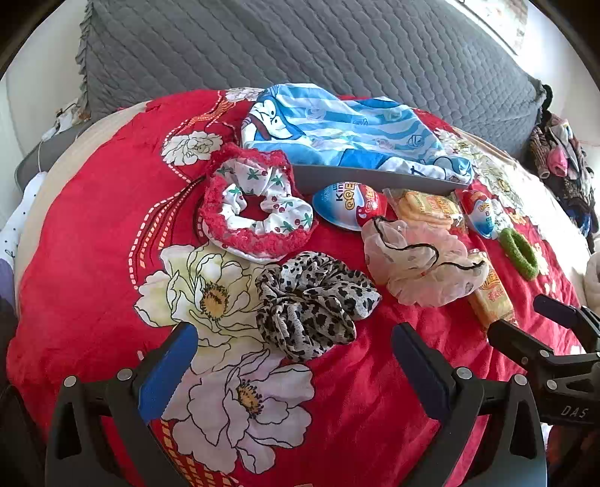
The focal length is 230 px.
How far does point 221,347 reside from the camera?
14.6 cm

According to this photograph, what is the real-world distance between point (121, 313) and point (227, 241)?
10.5cm

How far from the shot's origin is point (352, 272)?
0.16 m

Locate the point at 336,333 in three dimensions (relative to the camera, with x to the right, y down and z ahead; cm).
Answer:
(2.3, 4.4, 12.7)

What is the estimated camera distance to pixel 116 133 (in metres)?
0.28

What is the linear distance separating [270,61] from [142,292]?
25.19 inches

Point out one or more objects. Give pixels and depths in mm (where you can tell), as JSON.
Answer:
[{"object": "red flowered blanket", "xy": [93, 262]}, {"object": "chocolate egg", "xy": [349, 205], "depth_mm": 198}, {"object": "sheer beige scrunchie", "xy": [416, 262], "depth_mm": 147}, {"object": "leopard-print scrunchie", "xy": [311, 299], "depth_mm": 136}]

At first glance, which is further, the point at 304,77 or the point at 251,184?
the point at 304,77

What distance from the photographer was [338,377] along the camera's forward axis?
133 millimetres

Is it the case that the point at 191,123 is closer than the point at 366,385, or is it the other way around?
the point at 366,385

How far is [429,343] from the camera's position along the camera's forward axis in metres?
0.15

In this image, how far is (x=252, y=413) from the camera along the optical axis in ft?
0.38

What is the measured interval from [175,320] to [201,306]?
0.02 metres

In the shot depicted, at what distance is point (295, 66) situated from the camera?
0.48m

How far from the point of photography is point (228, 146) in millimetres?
193

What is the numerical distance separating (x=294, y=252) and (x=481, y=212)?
0.783 feet

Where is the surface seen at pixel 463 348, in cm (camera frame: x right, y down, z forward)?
(14.2, 7.8, 14.8)

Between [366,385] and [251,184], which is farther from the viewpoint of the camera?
[251,184]
